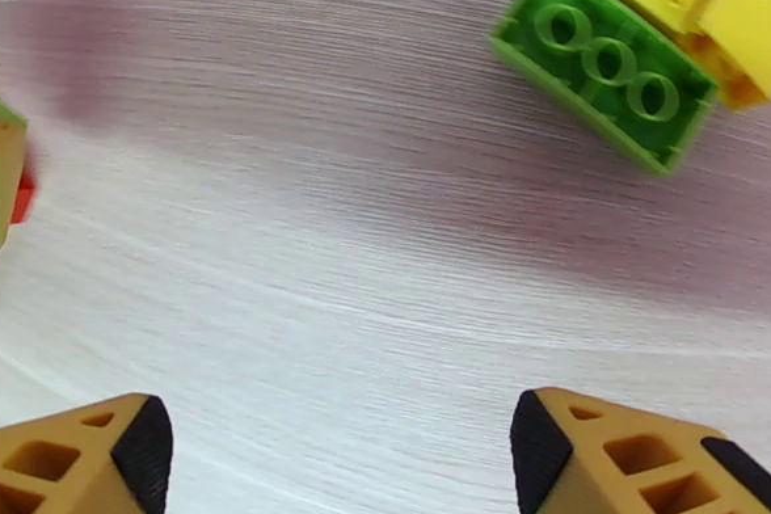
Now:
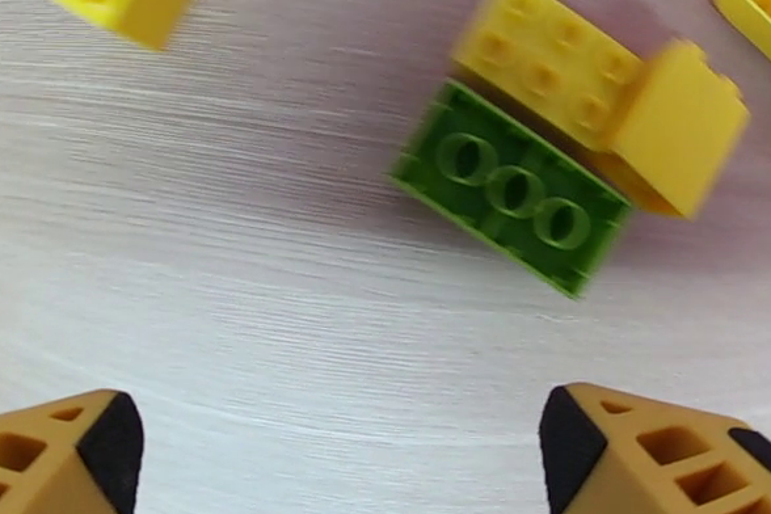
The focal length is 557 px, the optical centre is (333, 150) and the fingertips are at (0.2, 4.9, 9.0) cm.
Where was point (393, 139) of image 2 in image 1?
[491, 19]
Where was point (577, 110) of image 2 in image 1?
out of view
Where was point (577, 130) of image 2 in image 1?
[666, 10]
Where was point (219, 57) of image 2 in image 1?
out of view
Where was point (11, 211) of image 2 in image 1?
[104, 90]
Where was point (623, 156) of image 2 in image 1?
[711, 34]
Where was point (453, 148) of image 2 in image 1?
[550, 16]
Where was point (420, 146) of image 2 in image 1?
[519, 9]
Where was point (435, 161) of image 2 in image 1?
[534, 27]
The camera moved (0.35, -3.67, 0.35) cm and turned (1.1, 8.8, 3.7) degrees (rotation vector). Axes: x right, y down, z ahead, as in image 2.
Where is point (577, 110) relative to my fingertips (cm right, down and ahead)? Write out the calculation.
Match in image 1: out of view, so can't triangulate
Depth by eye ≈ 14.0 cm
Right of the camera ≈ 6.7 cm
Down from the camera ≈ -1.1 cm
From the fingertips = (right, down, depth) − fingertips = (6.7, -1.1, 14.0) − (0.2, 4.9, 9.0) = (6.5, -6.0, 5.0) cm
Would the fingertips close on that exact spot? no
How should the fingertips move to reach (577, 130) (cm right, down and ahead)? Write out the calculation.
Match in image 1: (666, 10)
Lens distortion: too large to triangulate
Depth by eye ≈ 14.1 cm
Right of the camera ≈ 6.7 cm
Down from the camera ≈ -0.6 cm
From the fingertips = (right, down, depth) − fingertips = (6.7, -0.6, 14.1) − (0.2, 4.9, 9.0) = (6.5, -5.5, 5.1) cm
Would the fingertips close on that exact spot? no
